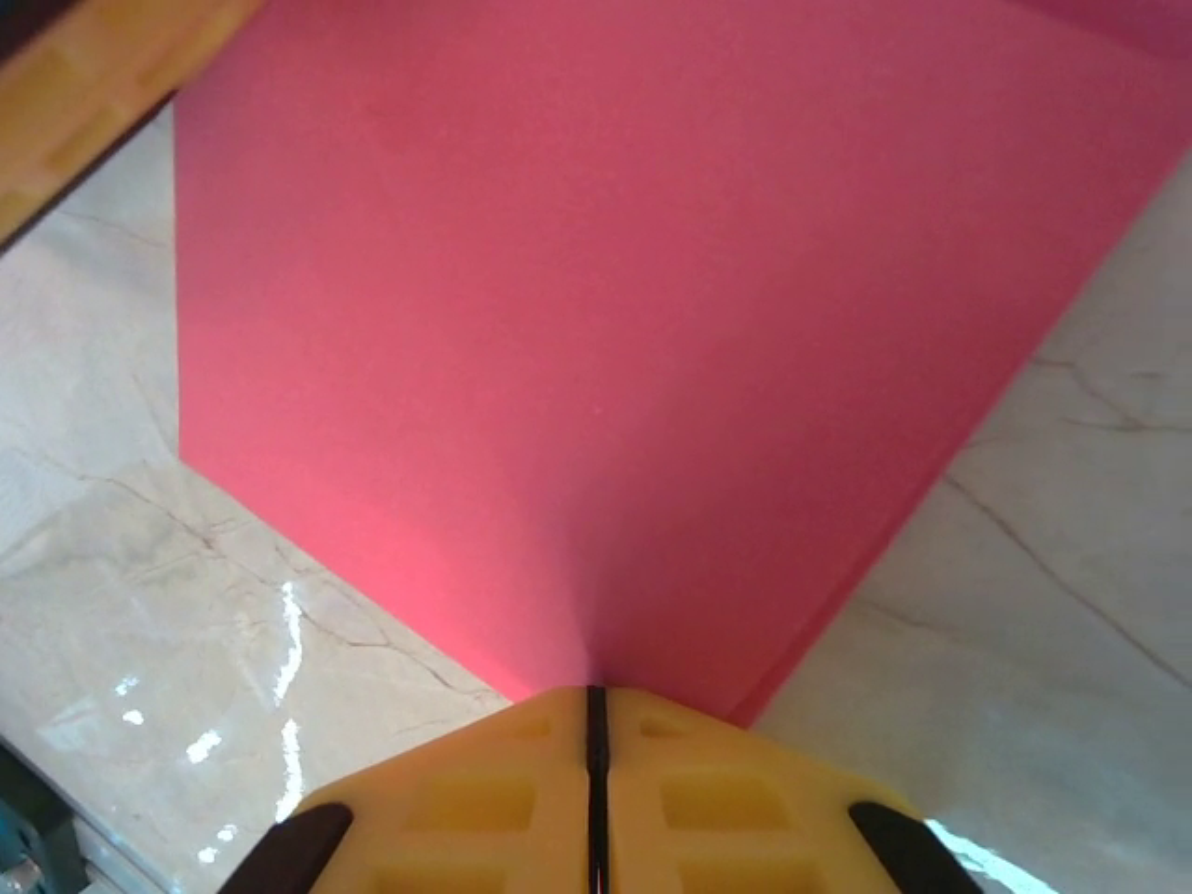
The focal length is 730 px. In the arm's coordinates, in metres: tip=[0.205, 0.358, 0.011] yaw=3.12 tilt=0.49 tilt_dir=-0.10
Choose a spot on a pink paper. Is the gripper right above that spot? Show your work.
Pink paper: pixel (598, 317)
Going straight down, the gripper lands at: (605, 716)
Gap right in the image ~ 0.001 m
Gap up in the image ~ 0.052 m
Image right, in the arm's axes = (cos(yaw), sin(yaw)) = (cos(3.12), sin(3.12)) = (-1.000, 0.022)
Image up, in the arm's axes = (-sin(yaw), cos(yaw)) = (-0.022, -1.000)
Move = gap right * image right + gap up * image up = 0.001 * (-1.000, 0.022) + 0.052 * (-0.022, -1.000) = (-0.002, -0.052) m
Goal = tip + move = (0.205, 0.358) + (-0.002, -0.052) = (0.203, 0.306) m
Distance to move = sqrt((-0.002)**2 + (-0.052)**2) = 0.052 m
Lined up (within 0.02 m)? 0.052 >= 0.02, so no
